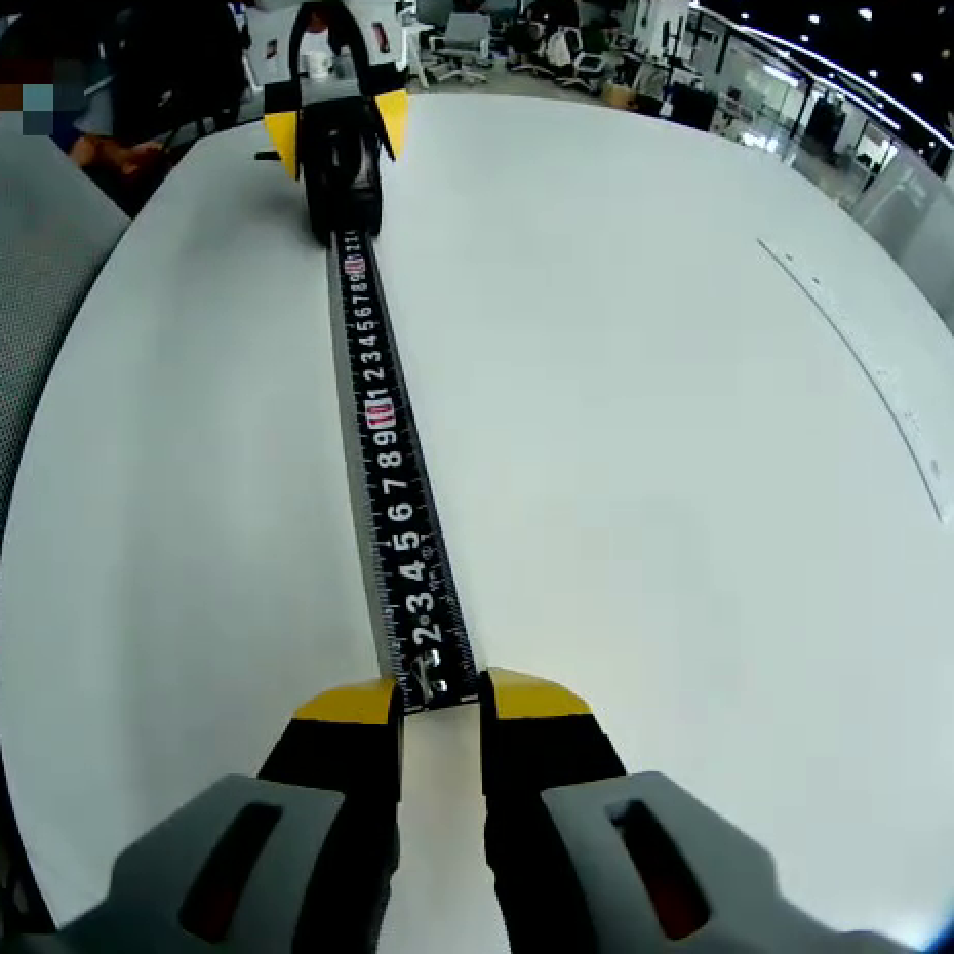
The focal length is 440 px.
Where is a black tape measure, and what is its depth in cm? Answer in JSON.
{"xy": [415, 589], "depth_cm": 12.7}
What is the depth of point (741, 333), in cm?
20.7
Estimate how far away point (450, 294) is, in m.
0.21
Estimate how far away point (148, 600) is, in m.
0.14
